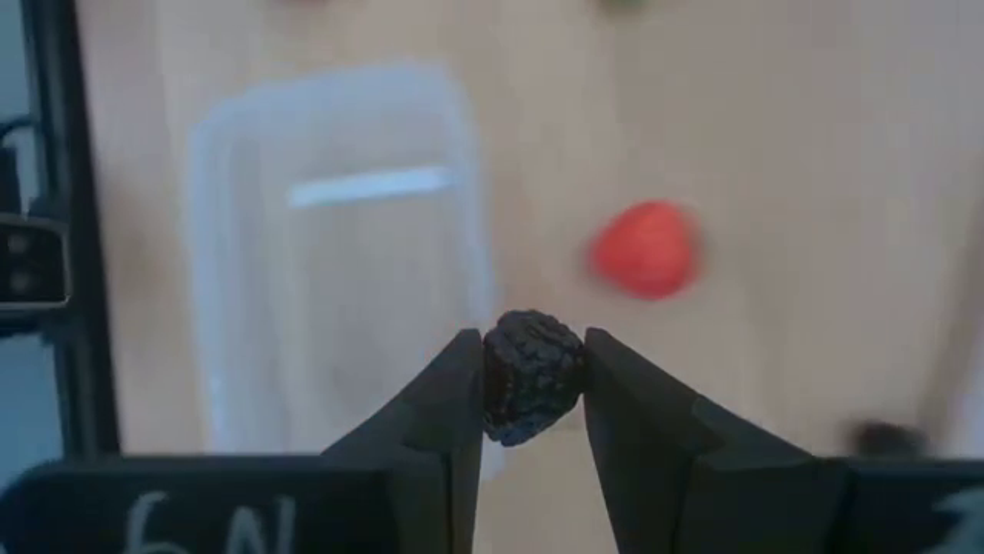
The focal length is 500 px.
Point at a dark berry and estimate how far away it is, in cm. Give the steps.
Position in the image: (534, 348)
Opposite edges: (533, 311), (535, 434)
Apparent size = sqrt((535 - 533)**2 + (434 - 311)**2) = 123 px
True size ~ 2.4 cm
Distance = focal length * true size / apparent size = 500 * 2.4 / 123 = 9.8 cm
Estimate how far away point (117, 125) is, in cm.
25.4
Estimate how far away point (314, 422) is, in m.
0.238
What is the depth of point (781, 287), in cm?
22.7
